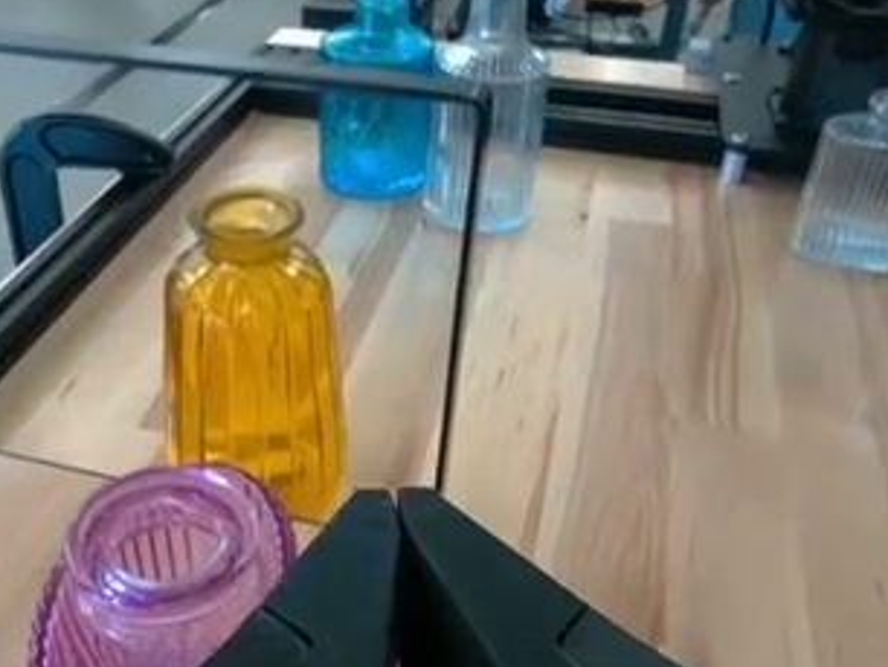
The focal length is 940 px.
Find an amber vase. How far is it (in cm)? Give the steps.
Position in the image: (248, 349)
Endpoints: (166, 353), (338, 353)
Size in the image = 338 - 166 = 172 px
Actual size ≈ 5.7 cm
Distance from the camera = focal length · actual size / size in the image = 940 · 5.7 / 172 = 31.2 cm
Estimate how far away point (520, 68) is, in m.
0.47
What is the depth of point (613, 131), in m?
0.58
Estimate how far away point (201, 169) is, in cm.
57.4
